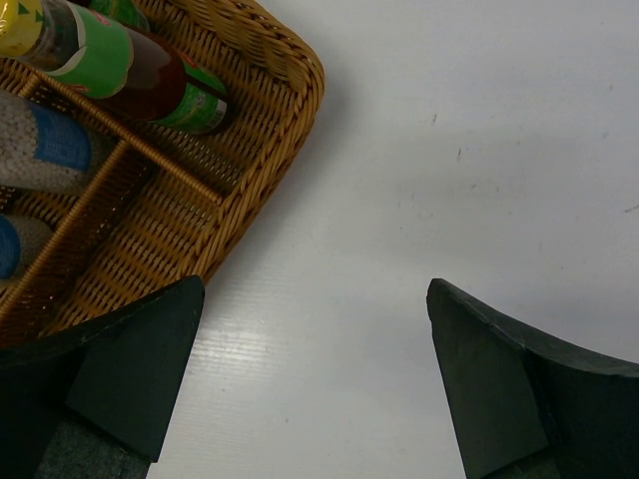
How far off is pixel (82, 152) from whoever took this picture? 28.1 cm
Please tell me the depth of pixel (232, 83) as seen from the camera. 33.1 cm
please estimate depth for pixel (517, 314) 32.4 cm
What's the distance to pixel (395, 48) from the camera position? 33.2 cm
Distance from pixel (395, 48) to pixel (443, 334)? 28.1 cm
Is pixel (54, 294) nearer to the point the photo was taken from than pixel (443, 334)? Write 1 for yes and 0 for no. 0
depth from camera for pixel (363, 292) 33.0 cm
